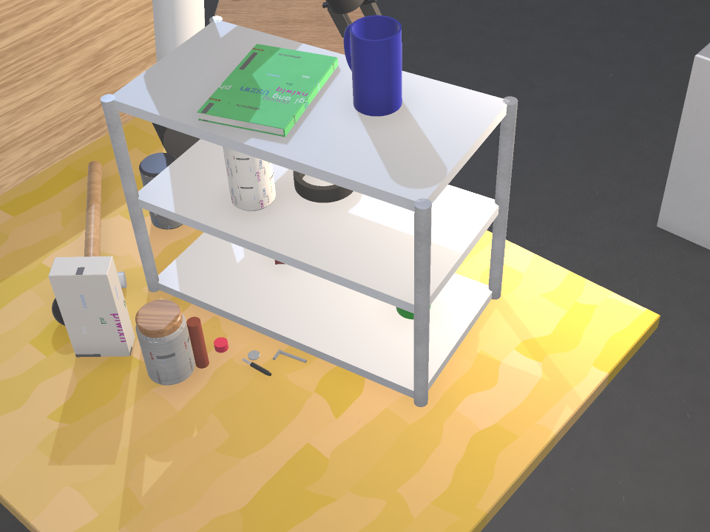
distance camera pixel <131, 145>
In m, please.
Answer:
1.88
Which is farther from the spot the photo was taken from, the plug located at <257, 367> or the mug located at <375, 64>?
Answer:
plug
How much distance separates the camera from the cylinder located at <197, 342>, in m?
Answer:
1.41
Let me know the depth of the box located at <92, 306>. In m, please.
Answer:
1.40
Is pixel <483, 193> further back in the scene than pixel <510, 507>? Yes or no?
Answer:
yes
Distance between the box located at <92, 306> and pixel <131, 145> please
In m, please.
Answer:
0.56
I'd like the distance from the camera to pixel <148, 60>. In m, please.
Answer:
2.01
